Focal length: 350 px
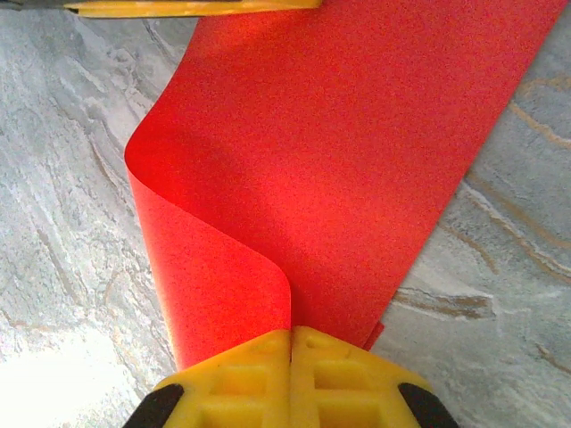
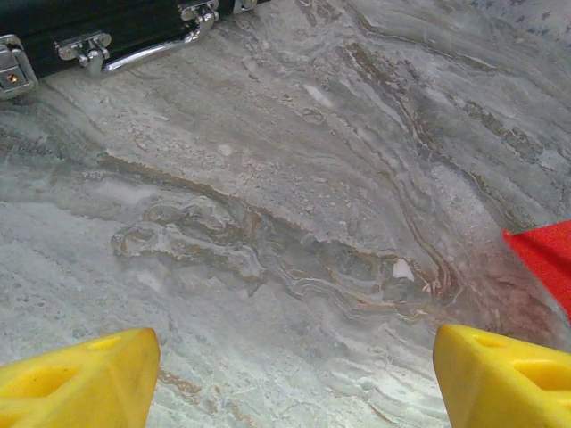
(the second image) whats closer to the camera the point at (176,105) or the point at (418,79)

The point at (176,105).

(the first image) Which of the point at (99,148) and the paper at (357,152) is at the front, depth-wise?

The paper at (357,152).

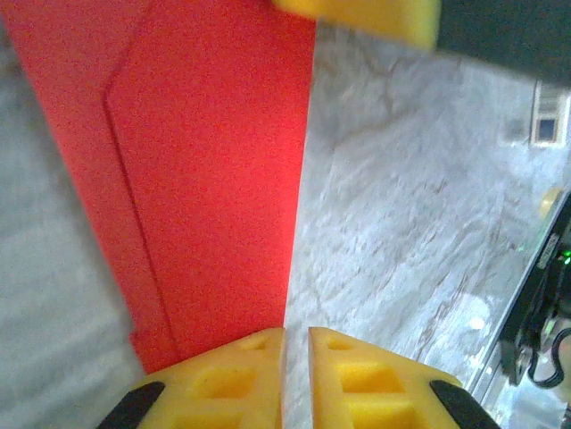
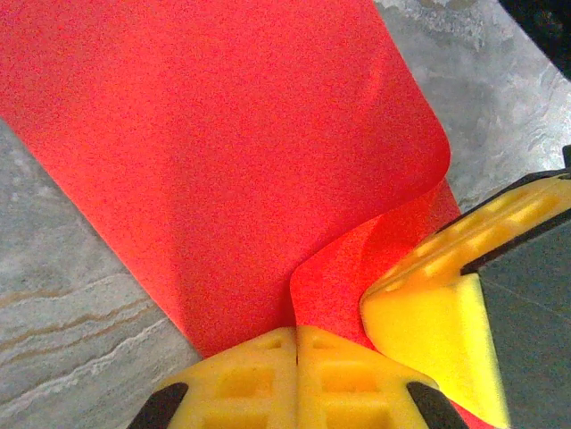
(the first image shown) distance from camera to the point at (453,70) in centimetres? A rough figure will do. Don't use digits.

Eight centimetres.

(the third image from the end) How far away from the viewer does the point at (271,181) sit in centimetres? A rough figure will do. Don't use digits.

Twenty-nine centimetres.

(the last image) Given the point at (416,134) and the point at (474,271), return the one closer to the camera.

The point at (474,271).

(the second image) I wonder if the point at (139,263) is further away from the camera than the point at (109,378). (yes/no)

Yes.

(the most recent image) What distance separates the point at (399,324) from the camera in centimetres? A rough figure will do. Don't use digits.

Nine centimetres.

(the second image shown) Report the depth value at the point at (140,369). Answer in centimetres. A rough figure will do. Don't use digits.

Eight centimetres.

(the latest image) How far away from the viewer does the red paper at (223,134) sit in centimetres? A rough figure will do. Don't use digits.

Eight centimetres.

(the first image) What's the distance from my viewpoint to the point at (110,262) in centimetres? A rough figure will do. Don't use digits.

Fifteen centimetres.

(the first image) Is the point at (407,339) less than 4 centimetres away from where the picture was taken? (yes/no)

No.

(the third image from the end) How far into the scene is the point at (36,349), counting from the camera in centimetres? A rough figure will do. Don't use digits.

Twenty centimetres.

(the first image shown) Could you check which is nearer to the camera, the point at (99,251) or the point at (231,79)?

The point at (231,79).

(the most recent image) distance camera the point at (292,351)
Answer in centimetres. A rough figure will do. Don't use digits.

Eight centimetres.

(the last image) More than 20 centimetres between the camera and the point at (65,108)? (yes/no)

No.

